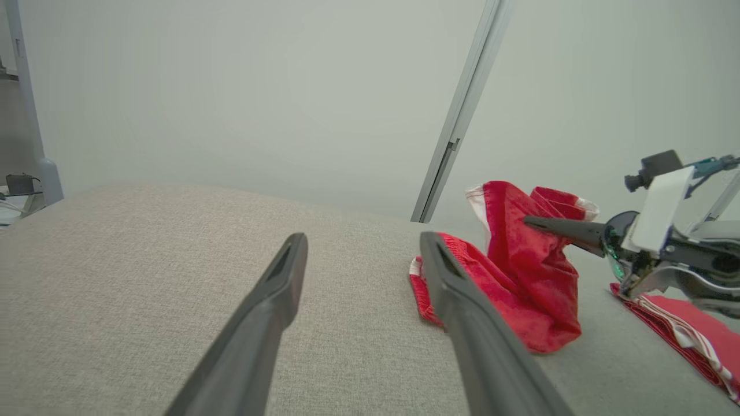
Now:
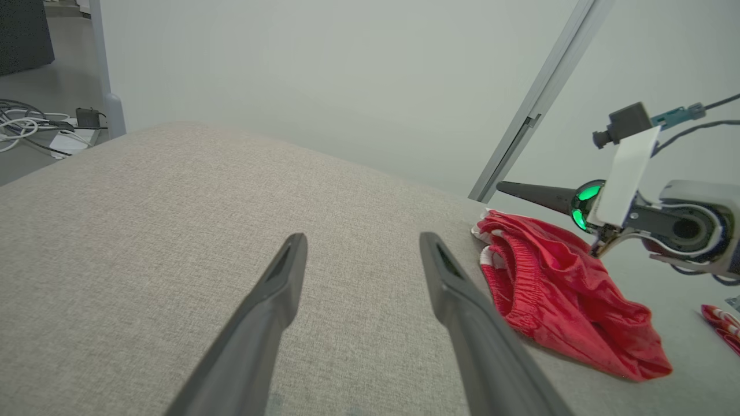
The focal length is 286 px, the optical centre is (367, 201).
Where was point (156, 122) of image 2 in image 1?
[94, 182]
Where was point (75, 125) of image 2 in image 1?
[6, 192]
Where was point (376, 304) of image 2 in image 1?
[308, 325]
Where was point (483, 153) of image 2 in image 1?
[418, 177]
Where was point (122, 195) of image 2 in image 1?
[61, 259]
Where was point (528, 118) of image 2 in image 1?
[450, 142]
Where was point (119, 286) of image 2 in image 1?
[62, 342]
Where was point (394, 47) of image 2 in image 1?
[324, 92]
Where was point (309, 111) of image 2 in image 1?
[252, 156]
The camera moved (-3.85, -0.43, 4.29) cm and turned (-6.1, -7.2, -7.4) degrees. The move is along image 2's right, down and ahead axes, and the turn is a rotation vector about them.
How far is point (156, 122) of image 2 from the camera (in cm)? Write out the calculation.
Same point in image 1: (94, 182)
Lens distortion: too large to triangulate
Depth: about 72.9 cm
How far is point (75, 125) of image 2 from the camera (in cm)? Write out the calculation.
Same point in image 1: (6, 192)
Lens distortion: too large to triangulate
Depth: about 95.6 cm
